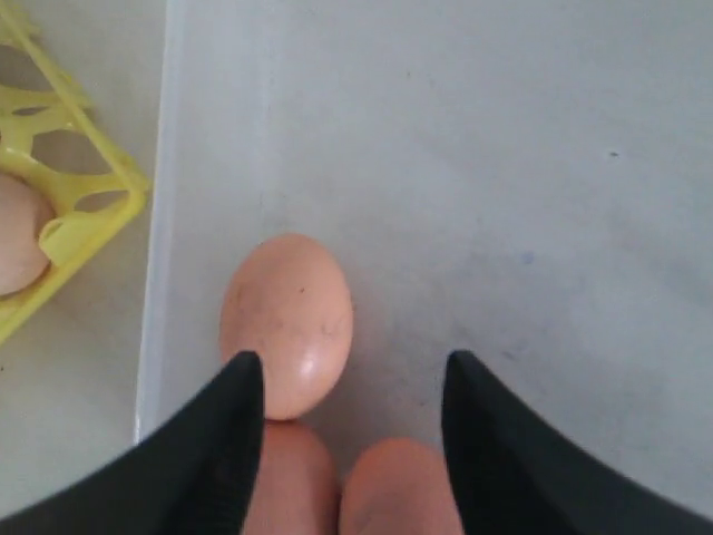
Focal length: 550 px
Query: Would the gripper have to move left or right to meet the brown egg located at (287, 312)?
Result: left
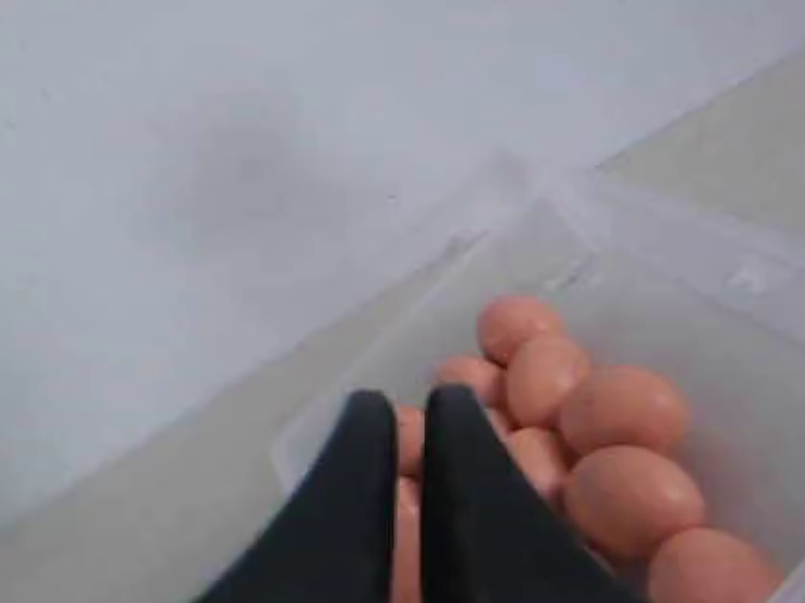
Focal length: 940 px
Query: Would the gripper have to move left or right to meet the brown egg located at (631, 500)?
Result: right
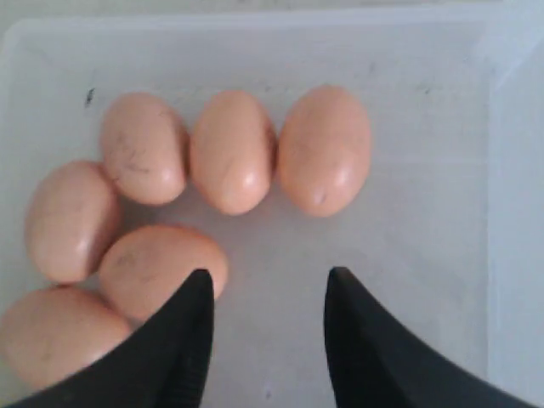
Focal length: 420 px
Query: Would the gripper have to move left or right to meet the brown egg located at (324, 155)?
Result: right
